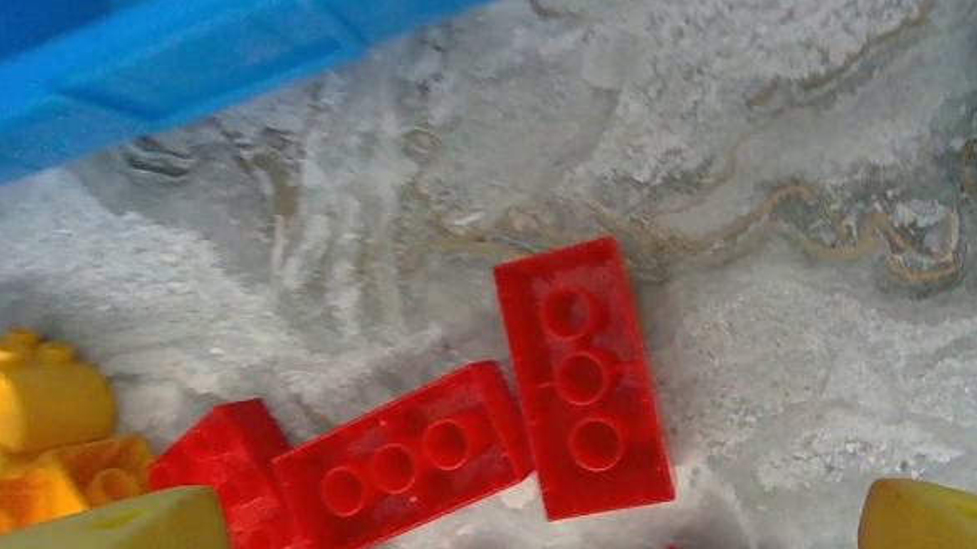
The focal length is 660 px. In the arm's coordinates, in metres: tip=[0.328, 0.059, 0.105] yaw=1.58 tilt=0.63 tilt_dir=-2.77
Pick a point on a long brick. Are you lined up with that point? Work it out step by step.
Long brick: pixel (581, 376)
Going straight down, the gripper lands at: (615, 449)
Offset right in the picture ≈ -0.009 m
Offset up in the picture ≈ 0.018 m
Picture right, in the arm's axes = (cos(yaw), sin(yaw)) = (cos(1.58), sin(1.58)) = (-0.009, 1.000)
Picture up, in the arm's axes = (-sin(yaw), cos(yaw)) = (-1.000, -0.009)
Move = offset right * picture right + offset up * picture up = -0.009 * (-0.009, 1.000) + 0.018 * (-1.000, -0.009) = (-0.018, -0.009) m
Target = tip + move = (0.328, 0.059) + (-0.018, -0.009) = (0.310, 0.050) m
Length of the move = sqrt((-0.018)^2 + (-0.009)^2) = 0.02012 m
Lined up (within 0.02 m)? 0.02012 >= 0.02, so no
